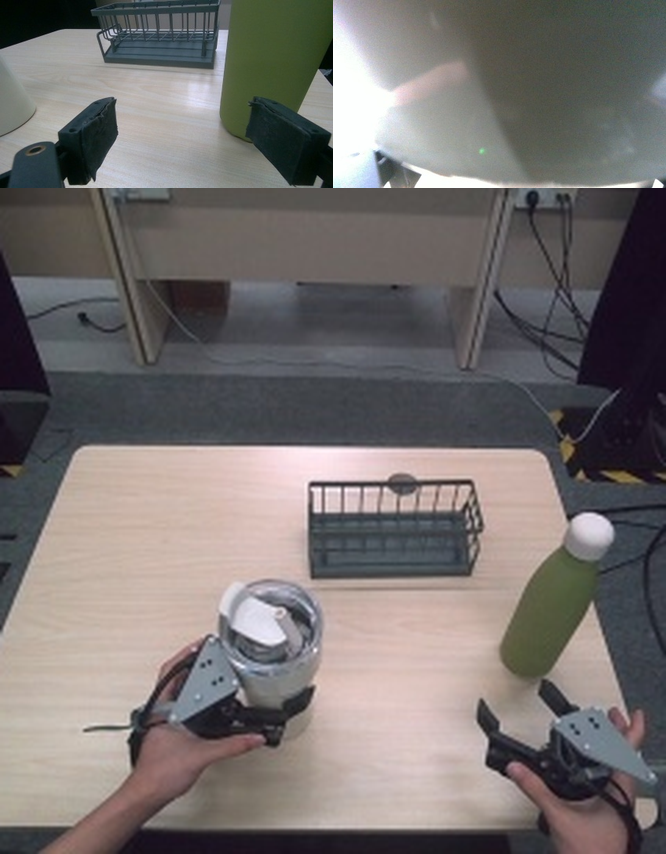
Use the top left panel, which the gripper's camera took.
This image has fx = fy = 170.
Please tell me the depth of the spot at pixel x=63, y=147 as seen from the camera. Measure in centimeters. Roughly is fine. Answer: approx. 6 cm
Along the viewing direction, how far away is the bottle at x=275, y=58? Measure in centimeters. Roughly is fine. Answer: approx. 12 cm
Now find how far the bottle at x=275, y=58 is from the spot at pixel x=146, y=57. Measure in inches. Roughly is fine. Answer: approx. 10 in
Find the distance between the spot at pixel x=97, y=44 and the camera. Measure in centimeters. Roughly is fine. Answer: approx. 48 cm
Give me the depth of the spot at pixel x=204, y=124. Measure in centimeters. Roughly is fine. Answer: approx. 20 cm
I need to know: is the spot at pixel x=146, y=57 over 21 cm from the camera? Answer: yes
